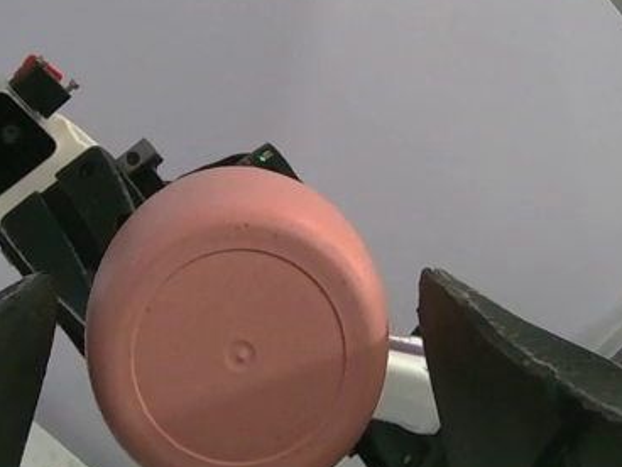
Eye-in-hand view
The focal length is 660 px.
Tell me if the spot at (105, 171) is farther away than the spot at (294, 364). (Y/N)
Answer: Y
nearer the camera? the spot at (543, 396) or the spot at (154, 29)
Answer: spot at (543, 396)
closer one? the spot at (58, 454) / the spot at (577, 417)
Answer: spot at (577, 417)
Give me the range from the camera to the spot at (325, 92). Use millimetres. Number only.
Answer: 838
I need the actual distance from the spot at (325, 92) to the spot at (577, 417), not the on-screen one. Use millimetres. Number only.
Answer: 788
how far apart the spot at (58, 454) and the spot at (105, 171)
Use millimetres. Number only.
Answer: 703
